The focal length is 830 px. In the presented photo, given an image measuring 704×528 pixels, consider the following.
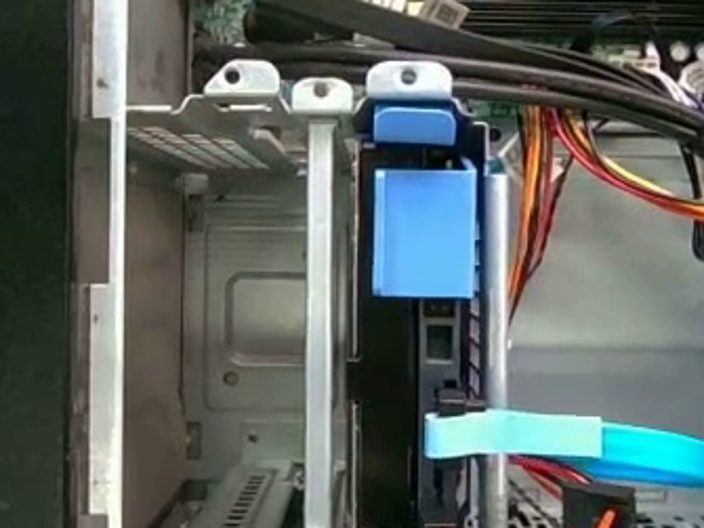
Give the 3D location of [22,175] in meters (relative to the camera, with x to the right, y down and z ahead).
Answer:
(-0.061, -0.016, 0.156)

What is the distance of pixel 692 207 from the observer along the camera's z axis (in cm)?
23.2

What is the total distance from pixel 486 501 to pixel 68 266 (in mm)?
101

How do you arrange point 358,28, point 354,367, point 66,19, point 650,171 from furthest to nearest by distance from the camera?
point 650,171 → point 358,28 → point 354,367 → point 66,19

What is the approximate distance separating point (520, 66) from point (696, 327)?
0.485ft

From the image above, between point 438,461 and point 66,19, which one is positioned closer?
point 66,19

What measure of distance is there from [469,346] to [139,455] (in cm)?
12.7

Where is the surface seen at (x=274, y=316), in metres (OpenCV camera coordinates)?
(-0.030, 0.020, 0.327)

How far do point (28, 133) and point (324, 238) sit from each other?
0.199 feet

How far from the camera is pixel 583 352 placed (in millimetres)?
327

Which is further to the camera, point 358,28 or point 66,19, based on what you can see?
point 358,28

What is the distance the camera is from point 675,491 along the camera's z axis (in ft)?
1.07

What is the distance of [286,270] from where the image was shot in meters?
0.33

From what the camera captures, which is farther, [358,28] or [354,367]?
[358,28]

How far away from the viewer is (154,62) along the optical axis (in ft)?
0.90

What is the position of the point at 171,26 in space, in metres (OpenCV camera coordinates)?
(-0.063, -0.084, 0.293)

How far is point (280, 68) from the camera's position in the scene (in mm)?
259

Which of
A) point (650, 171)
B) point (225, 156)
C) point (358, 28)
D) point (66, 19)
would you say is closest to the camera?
point (66, 19)

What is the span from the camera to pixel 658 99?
247 mm

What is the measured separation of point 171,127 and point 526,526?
0.656 ft

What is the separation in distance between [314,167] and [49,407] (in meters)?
0.07

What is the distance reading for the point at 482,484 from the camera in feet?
0.60

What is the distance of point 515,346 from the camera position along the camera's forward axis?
1.073 ft
